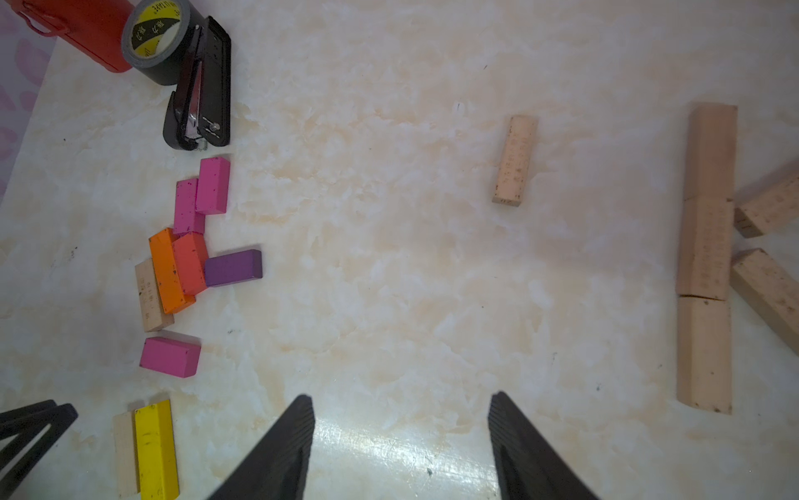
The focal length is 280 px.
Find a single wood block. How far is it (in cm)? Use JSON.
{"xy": [515, 159], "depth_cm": 25.8}
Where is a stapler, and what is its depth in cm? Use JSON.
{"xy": [201, 86], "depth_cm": 32.8}
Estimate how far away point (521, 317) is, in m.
0.249
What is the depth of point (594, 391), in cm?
23.0
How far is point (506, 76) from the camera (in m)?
0.287
